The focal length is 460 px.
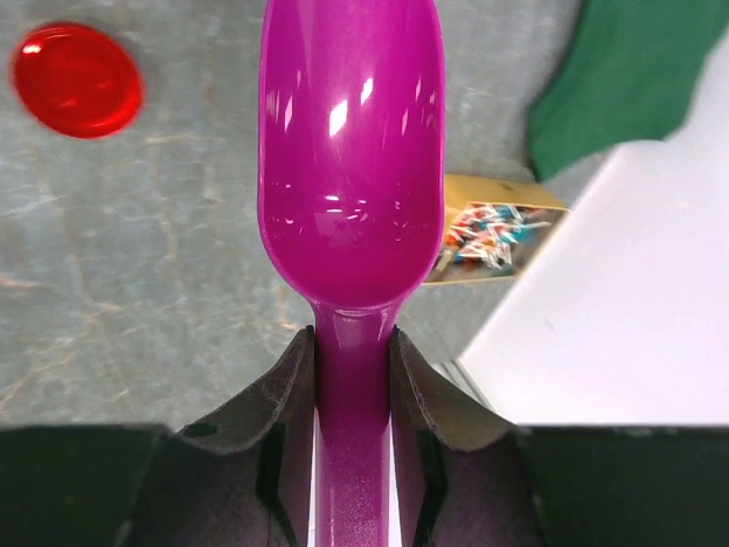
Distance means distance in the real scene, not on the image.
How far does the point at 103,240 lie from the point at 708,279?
64.2 centimetres

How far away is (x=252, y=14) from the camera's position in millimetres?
286

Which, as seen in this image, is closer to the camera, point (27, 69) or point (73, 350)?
point (27, 69)

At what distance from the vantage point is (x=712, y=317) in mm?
541

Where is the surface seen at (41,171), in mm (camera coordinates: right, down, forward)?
(-209, -66, 290)

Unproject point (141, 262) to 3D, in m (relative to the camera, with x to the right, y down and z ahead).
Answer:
(-0.185, -0.009, 0.377)

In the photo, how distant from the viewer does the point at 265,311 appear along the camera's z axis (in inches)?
19.65

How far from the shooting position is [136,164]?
12.49 inches

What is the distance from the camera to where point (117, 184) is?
1.051 ft

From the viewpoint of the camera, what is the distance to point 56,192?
0.30m

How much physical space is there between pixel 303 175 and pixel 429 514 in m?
0.09

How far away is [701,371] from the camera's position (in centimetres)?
55.3

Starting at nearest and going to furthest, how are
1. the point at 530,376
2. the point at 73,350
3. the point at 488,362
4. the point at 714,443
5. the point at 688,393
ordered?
the point at 714,443
the point at 73,350
the point at 688,393
the point at 530,376
the point at 488,362

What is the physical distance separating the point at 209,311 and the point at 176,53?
0.824 feet

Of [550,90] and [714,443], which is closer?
[714,443]

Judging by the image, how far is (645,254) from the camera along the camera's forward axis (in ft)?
1.96

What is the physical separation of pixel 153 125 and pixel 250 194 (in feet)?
0.32
